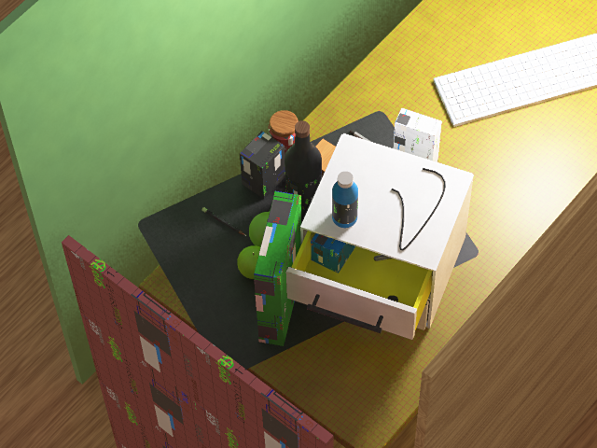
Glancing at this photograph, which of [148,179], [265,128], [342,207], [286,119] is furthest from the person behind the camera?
[265,128]

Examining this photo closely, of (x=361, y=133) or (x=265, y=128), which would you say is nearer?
(x=361, y=133)

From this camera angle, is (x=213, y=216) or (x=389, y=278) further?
(x=213, y=216)

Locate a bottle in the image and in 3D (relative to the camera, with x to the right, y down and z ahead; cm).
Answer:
[344, 201], at (8.8, -4.3, 326.6)

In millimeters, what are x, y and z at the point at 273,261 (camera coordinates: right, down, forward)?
(-47, 72, 3269)

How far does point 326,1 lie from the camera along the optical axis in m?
4.276

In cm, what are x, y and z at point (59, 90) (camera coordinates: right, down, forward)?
(-48.3, -27.0, 347.4)

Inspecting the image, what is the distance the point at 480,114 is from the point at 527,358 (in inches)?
24.92

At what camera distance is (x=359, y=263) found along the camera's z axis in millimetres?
3443

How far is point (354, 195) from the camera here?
10.721 ft

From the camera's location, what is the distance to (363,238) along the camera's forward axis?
3339 mm

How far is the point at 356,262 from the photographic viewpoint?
3.444 m

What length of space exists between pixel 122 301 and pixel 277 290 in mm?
301

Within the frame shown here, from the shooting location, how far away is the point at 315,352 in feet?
11.434

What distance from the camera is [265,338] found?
11.413ft

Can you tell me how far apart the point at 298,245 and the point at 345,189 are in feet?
0.812

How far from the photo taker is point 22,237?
4.637m

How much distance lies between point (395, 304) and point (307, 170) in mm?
373
